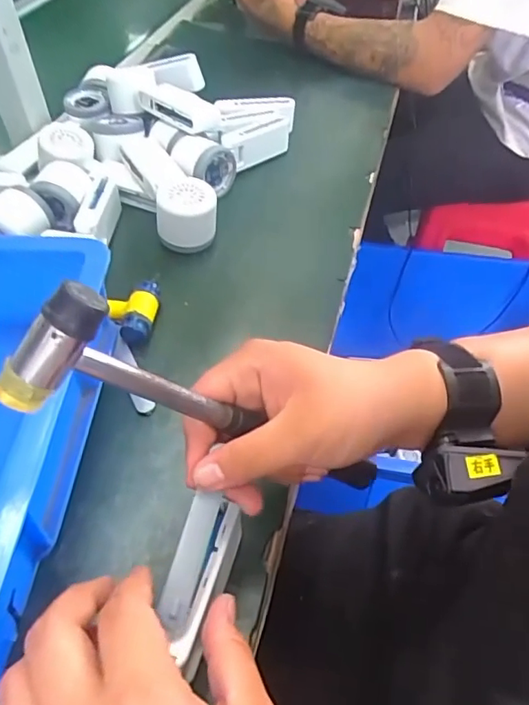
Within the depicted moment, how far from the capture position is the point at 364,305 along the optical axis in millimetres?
1231

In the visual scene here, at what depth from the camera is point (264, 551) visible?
35.2 cm

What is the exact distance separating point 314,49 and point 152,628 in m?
0.860

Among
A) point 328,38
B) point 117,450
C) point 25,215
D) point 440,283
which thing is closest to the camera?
point 117,450

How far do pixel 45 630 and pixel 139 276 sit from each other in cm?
35.4

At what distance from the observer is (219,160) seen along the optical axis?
0.586m

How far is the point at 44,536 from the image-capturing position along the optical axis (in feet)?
1.109

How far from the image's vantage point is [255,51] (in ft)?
2.975

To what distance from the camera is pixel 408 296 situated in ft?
3.988

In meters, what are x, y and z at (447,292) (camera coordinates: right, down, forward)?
(0.403, -0.133, 1.194)

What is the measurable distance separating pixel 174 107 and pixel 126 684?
0.548 metres

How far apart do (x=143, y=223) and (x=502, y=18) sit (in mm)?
582

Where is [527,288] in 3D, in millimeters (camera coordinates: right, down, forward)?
(556, -134, 1143)

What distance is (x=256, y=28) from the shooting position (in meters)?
0.887

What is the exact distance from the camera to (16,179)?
565 millimetres

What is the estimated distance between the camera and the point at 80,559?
34.6 centimetres

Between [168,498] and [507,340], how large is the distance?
0.256 m

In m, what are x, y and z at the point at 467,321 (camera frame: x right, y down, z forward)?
(0.462, -0.070, 1.235)

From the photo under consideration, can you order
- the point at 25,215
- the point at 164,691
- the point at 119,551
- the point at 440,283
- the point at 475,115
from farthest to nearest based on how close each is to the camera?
the point at 440,283
the point at 475,115
the point at 25,215
the point at 119,551
the point at 164,691

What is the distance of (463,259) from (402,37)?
1.669 ft

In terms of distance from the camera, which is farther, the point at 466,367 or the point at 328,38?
the point at 328,38

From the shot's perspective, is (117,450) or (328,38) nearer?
(117,450)

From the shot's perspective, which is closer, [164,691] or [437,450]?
[164,691]
